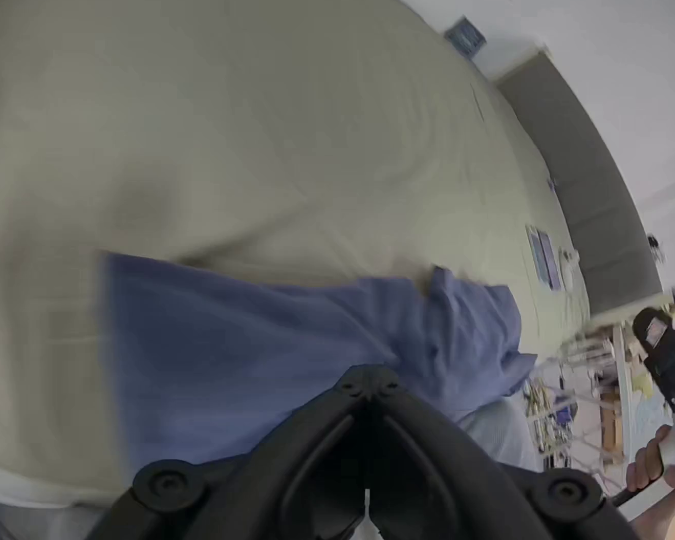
[INFO] pixel 166,382 camera range (inches): 5.5
[INFO] 3D distance between pixel 604,322 and pixel 227,427 (inches): 42.2
[INFO] depth to pixel 227,427 (inches): 6.0
[INFO] depth to pixel 395,100 (inches): 15.7
[INFO] pixel 369,103 camera depth (inches): 13.8
[INFO] lens-to-pixel 186,156 distance (inches): 7.4
[INFO] pixel 604,322 depth (from camera) (inches): 26.5
